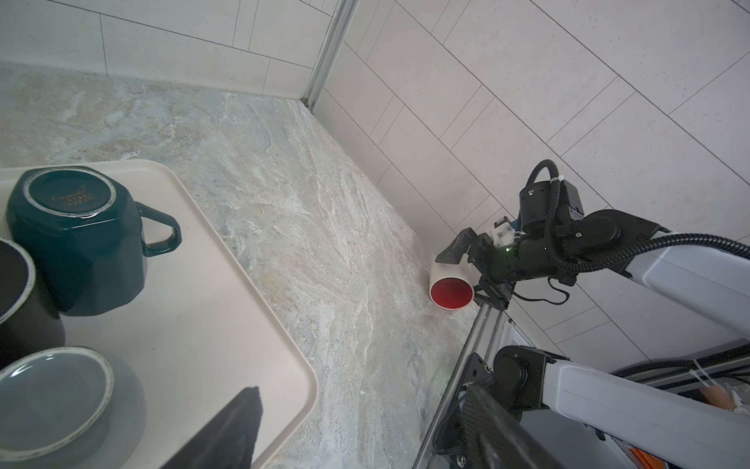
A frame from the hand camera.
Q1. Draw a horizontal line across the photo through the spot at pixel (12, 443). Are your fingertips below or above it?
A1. above

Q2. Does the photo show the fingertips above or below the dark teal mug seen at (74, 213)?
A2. below

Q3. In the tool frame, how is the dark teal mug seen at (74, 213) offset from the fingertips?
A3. left 20.6 centimetres; up 2.3 centimetres; forward 11.4 centimetres

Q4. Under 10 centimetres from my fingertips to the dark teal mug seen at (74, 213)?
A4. no

